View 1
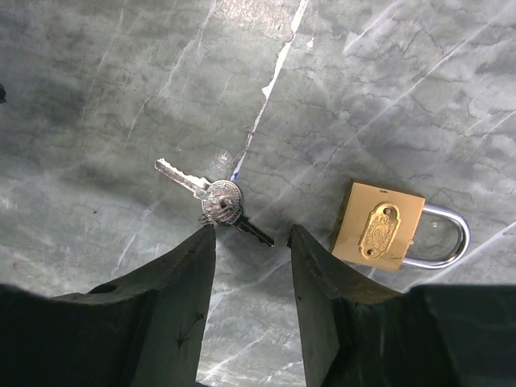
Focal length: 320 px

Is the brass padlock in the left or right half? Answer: Right
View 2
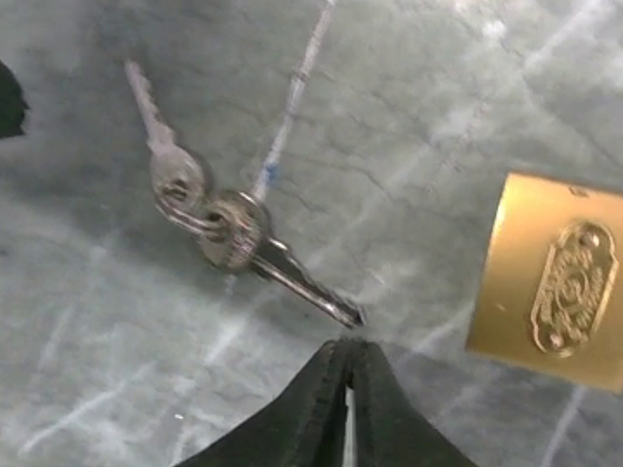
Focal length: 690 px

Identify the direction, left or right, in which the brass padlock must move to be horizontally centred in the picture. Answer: Left
